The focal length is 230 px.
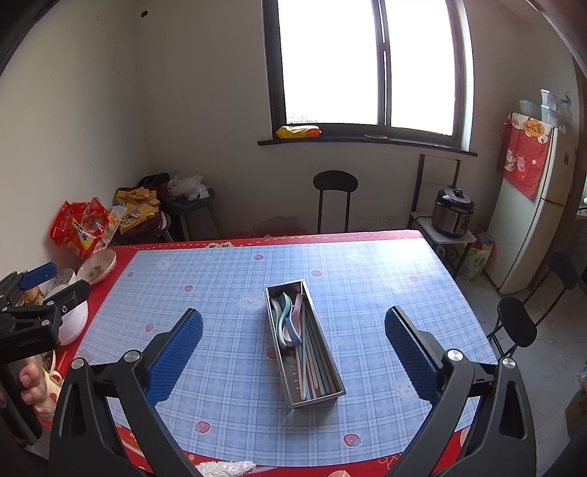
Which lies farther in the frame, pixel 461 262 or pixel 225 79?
pixel 461 262

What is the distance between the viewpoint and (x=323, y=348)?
398mm

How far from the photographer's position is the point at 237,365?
1.297 feet

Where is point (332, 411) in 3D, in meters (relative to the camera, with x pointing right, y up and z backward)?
(0.071, -0.291, -0.308)

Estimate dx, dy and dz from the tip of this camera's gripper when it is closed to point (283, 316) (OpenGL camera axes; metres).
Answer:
(-0.018, -0.115, -0.328)

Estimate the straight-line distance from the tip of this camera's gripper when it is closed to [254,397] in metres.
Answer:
0.33

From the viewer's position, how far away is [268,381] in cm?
36.6

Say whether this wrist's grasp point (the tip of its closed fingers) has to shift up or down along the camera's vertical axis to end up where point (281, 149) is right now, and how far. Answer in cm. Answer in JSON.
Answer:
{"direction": "up", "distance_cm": 59.5}

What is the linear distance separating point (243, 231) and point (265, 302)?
107.7cm

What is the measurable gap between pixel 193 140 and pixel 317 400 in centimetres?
142.2

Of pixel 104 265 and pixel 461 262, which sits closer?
pixel 104 265

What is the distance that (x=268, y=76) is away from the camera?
1.06 meters

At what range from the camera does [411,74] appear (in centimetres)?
104.8

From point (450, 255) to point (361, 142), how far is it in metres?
1.10

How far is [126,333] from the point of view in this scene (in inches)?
17.20

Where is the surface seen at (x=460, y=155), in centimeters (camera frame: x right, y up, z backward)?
(124.2, 65.0, -122.0)

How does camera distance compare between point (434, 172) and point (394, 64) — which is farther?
point (434, 172)

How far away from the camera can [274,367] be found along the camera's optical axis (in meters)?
0.39

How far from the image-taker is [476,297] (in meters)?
1.28

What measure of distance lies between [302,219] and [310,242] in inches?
31.62

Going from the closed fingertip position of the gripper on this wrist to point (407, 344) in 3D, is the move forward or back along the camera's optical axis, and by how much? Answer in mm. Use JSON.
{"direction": "back", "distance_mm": 47}

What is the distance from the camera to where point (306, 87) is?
3.759 ft

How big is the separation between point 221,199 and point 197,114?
584 millimetres

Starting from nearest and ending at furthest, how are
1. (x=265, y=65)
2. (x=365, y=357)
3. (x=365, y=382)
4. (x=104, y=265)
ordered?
(x=365, y=382) < (x=365, y=357) < (x=104, y=265) < (x=265, y=65)

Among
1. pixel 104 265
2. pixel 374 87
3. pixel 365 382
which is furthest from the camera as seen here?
pixel 374 87

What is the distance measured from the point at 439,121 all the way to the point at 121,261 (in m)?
2.09

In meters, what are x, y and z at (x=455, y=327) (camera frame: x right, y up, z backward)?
(0.384, -0.196, -0.403)
